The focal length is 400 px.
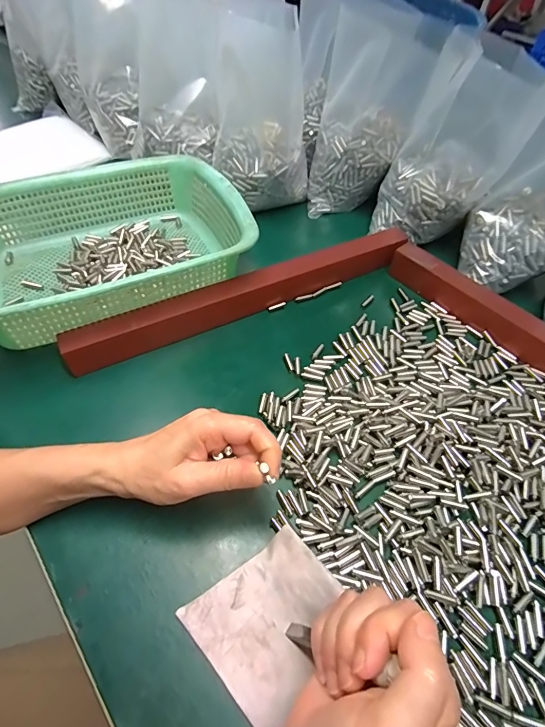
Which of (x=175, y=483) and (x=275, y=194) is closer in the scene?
(x=175, y=483)

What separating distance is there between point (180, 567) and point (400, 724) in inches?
6.75

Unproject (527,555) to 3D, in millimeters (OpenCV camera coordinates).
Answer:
(185, 139, 295)

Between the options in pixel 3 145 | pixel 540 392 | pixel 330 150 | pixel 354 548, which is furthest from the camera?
pixel 3 145

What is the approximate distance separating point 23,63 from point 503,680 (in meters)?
0.994

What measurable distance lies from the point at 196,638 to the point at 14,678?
0.195m

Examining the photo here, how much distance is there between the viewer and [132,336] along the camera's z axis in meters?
0.375

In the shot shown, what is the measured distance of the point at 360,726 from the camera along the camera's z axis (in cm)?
16.6

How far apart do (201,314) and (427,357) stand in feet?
0.768

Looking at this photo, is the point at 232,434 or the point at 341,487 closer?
the point at 232,434

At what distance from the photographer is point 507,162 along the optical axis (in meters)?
0.400

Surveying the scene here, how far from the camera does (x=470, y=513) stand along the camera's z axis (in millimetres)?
313

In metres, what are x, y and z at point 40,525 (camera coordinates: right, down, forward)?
(-0.169, 0.118, 0.296)

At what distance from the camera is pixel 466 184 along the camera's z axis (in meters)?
0.457

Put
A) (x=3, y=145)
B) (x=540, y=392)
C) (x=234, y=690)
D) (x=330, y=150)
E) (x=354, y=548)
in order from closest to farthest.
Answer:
1. (x=234, y=690)
2. (x=354, y=548)
3. (x=540, y=392)
4. (x=330, y=150)
5. (x=3, y=145)

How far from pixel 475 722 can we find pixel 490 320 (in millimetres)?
329

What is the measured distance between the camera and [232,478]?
0.850ft

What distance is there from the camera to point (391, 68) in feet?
1.366

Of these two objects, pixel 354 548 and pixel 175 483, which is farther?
pixel 354 548

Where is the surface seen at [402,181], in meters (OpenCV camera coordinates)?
(0.159, -0.223, 0.474)

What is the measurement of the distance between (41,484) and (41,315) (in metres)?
0.149

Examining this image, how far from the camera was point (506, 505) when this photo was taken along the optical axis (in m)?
0.315

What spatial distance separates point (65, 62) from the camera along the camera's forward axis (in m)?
0.628
